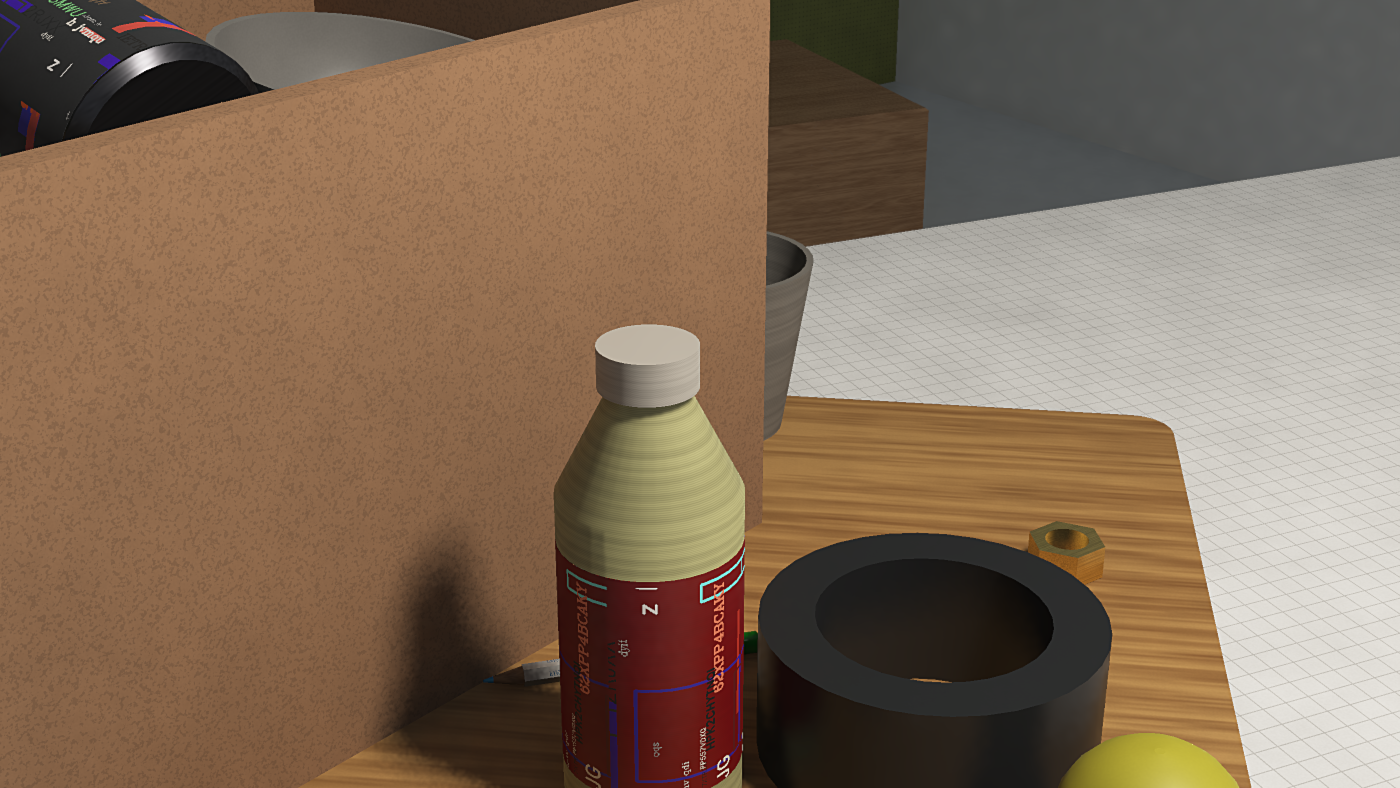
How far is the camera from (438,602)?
2.029ft

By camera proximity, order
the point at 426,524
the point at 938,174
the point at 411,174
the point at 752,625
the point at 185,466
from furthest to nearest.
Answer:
the point at 938,174, the point at 752,625, the point at 426,524, the point at 411,174, the point at 185,466

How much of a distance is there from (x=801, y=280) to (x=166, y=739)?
351 mm

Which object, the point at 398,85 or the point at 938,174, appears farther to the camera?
the point at 938,174

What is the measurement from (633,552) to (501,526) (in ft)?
0.38

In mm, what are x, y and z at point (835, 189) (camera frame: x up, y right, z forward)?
(318, 211, 2889)

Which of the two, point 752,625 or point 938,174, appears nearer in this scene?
point 752,625

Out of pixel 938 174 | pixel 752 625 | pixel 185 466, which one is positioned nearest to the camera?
pixel 185 466

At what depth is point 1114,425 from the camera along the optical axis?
838 mm

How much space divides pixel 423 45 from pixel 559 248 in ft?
0.50

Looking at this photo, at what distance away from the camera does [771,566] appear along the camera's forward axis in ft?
2.37

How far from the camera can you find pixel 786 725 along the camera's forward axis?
0.58 metres

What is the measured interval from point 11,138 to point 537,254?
16.7 centimetres

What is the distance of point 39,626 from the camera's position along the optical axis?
1.640ft

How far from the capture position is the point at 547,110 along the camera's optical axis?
595mm

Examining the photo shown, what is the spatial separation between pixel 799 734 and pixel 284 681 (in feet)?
0.53

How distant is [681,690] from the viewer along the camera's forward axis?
1.792ft

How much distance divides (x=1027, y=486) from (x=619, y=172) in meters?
0.25

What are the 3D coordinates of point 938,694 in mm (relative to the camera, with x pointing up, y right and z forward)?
(-90, 71, 554)

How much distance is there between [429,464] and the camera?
0.60 m

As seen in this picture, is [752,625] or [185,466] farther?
[752,625]

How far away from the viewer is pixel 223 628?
550mm

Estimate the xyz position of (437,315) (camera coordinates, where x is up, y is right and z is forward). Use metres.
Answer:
(0.025, -0.082, 0.582)
